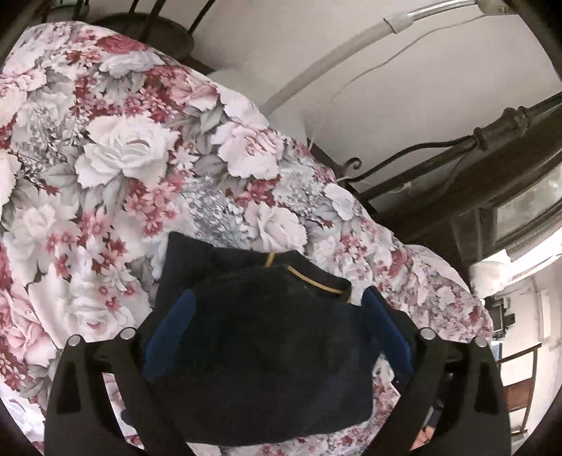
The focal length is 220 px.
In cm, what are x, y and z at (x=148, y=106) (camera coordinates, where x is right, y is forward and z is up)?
(-12.8, 15.9, 12.3)

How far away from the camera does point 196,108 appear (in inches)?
7.74

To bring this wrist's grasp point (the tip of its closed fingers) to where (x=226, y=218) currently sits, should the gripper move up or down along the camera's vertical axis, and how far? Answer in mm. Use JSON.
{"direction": "up", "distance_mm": 46}

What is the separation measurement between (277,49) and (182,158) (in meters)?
0.523

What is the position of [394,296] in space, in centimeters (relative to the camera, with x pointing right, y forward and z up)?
(24.2, 38.7, -13.8)

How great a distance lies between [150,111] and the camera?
0.161 metres

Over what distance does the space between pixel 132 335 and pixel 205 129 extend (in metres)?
0.206

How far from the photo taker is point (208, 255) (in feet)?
0.616

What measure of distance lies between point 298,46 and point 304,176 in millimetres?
453

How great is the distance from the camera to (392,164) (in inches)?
29.38

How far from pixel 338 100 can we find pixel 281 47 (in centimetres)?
23.0

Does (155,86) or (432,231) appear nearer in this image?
(155,86)

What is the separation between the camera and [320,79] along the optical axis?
1.556 ft

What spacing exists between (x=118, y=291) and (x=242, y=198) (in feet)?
0.516

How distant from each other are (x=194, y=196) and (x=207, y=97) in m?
0.121

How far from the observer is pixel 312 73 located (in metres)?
0.356

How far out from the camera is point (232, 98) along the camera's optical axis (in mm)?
227

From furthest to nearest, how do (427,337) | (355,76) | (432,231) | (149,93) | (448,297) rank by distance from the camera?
(432,231) > (448,297) > (355,76) > (149,93) > (427,337)

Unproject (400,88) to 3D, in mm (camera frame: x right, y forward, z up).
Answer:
(358, 452, 412)

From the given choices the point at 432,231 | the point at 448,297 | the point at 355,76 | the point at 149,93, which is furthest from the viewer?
the point at 432,231

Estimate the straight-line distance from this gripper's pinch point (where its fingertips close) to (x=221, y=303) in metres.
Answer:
0.085

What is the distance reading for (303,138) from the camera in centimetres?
58.7

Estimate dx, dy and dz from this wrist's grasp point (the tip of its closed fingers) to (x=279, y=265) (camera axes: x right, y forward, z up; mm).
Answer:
(2, 96, -3)

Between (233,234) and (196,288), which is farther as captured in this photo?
(233,234)

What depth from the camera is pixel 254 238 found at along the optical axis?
222 millimetres

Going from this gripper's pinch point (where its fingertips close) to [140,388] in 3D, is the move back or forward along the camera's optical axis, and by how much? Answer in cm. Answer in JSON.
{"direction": "back", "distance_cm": 9.0}

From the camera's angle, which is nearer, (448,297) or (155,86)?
(155,86)
